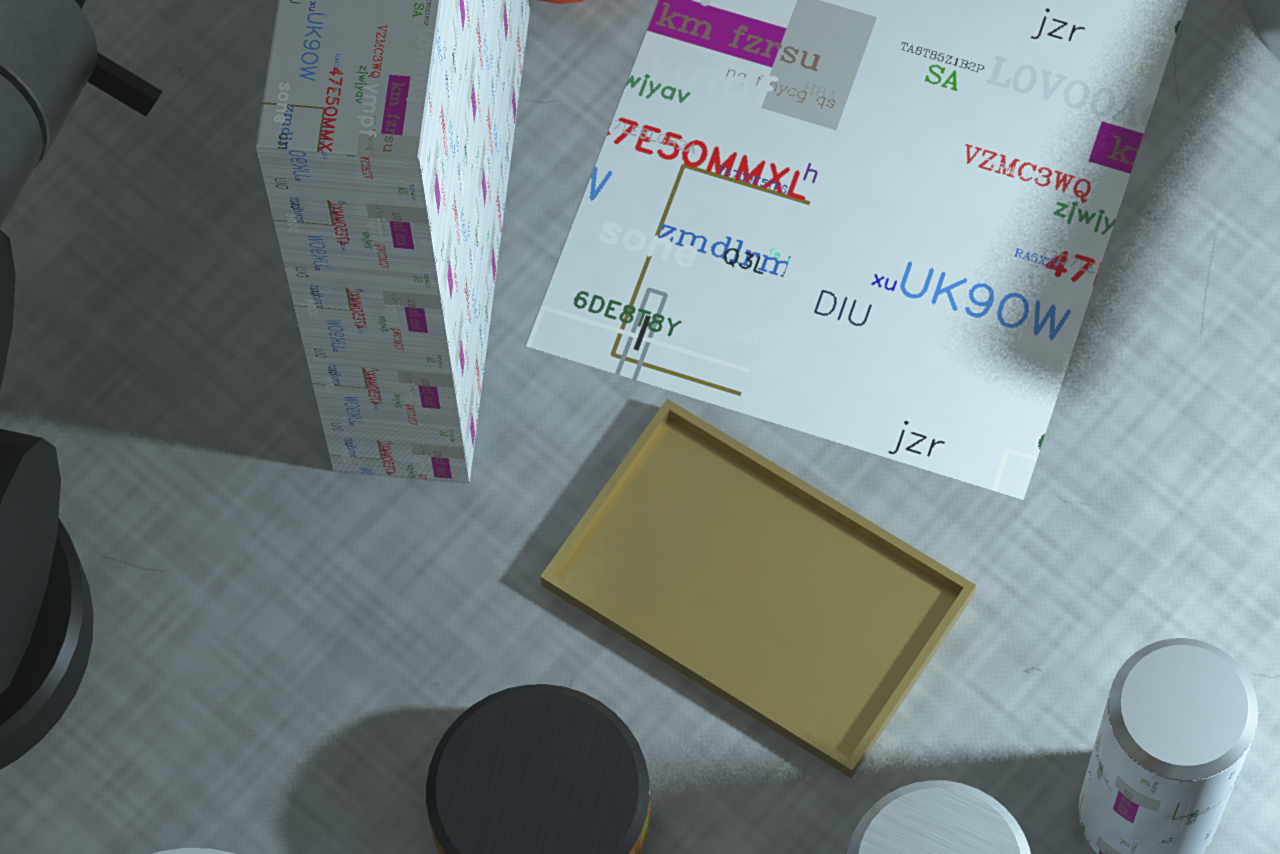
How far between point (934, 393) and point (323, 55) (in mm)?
366

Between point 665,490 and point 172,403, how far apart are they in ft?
0.665

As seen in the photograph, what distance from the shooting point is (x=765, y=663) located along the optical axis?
1.561m

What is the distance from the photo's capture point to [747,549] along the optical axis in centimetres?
157.9

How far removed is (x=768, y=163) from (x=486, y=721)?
277 mm

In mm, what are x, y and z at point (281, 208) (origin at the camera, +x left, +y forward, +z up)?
(123, 1370, 75)

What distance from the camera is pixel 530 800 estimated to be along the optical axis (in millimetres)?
1508

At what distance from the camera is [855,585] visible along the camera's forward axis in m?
1.572

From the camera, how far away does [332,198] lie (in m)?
1.358

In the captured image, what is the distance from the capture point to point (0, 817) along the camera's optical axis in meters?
1.545

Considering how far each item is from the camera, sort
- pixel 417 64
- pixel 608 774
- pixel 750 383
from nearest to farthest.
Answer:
1. pixel 417 64
2. pixel 608 774
3. pixel 750 383

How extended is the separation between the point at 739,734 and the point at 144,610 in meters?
0.240

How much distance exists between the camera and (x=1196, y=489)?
62.54 inches

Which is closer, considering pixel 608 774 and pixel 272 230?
pixel 608 774

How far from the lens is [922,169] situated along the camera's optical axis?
164.4cm

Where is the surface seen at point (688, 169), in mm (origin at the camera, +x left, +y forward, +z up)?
(-20, 1646, 106)
